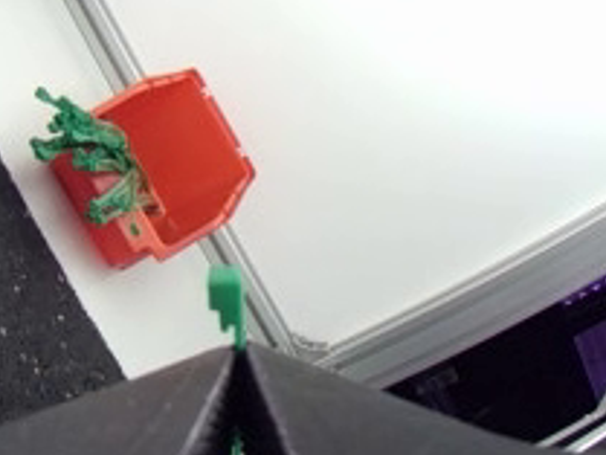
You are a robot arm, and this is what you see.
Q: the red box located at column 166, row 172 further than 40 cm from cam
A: yes
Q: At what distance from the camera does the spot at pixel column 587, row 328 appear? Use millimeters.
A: ~2563 mm
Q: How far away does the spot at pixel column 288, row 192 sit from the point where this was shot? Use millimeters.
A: ~868 mm
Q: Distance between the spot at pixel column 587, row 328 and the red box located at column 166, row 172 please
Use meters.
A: ~2.324 m
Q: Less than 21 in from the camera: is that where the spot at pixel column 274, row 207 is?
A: no
